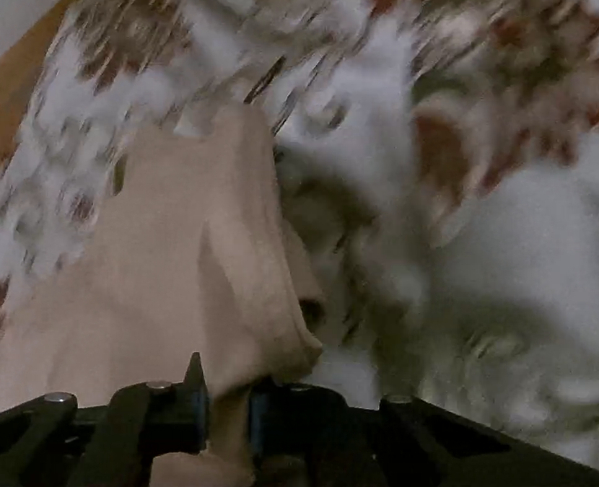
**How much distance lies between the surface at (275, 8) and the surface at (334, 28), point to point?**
10.0 cm

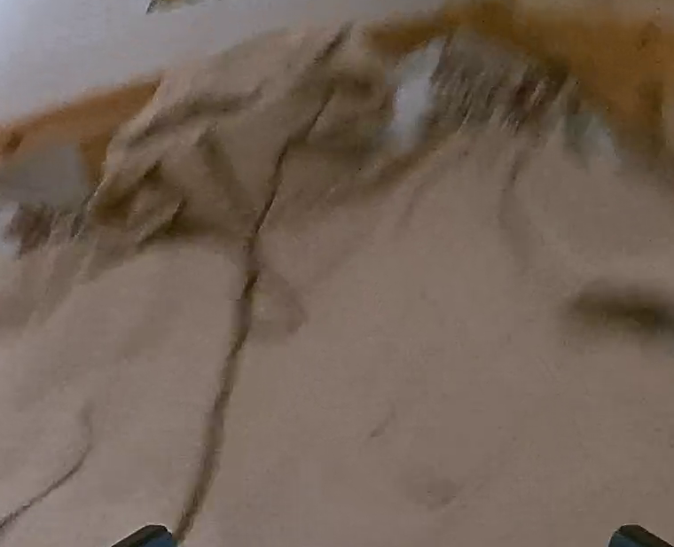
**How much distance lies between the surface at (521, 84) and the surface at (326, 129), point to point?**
22.1 cm

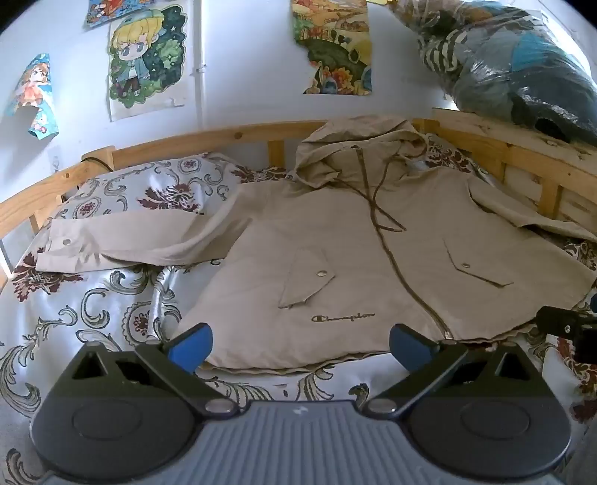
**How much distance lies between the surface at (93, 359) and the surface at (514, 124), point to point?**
81.2 cm

